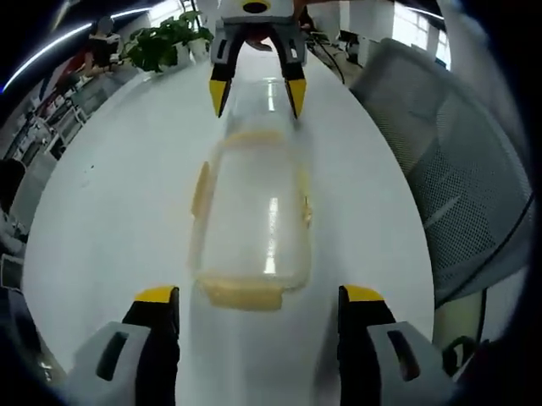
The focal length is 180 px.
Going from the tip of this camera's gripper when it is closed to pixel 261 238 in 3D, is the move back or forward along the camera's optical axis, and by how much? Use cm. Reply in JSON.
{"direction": "forward", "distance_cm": 3.7}

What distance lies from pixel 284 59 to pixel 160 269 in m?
0.265

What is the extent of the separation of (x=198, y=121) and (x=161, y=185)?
5.34 inches

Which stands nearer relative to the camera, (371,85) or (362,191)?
(362,191)

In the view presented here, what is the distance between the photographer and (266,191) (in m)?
0.185

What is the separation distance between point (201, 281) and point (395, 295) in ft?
0.597

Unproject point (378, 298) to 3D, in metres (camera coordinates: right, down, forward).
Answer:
(0.066, 0.056, 0.080)

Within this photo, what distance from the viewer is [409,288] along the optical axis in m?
0.120

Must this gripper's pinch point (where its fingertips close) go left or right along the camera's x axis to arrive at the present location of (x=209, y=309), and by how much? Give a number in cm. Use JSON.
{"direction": "left", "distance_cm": 4.8}

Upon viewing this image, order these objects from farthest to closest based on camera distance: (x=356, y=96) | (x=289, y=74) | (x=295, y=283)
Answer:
(x=356, y=96)
(x=289, y=74)
(x=295, y=283)

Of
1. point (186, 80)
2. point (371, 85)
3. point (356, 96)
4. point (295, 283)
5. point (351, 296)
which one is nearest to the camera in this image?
point (351, 296)

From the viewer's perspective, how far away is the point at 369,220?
160mm

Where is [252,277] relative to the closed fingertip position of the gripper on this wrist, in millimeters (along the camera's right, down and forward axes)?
(-10, 11, 20)

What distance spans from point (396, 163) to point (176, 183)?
29.2 cm

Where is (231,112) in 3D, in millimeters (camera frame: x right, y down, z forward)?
(-60, -153, 269)

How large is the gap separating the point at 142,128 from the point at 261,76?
300mm

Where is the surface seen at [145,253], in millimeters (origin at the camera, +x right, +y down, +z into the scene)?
(-135, 54, 159)

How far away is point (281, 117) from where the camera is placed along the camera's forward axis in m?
0.251

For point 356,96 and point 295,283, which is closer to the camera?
point 295,283

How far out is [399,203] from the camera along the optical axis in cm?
16.6

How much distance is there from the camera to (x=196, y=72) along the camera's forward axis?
1.488 ft

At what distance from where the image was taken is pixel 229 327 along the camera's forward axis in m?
0.122

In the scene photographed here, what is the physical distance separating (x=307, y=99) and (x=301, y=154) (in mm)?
152

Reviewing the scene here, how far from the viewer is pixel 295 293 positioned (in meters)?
0.135

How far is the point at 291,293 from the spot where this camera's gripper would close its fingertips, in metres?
0.034

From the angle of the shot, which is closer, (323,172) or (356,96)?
(323,172)

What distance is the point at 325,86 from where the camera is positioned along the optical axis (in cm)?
31.1
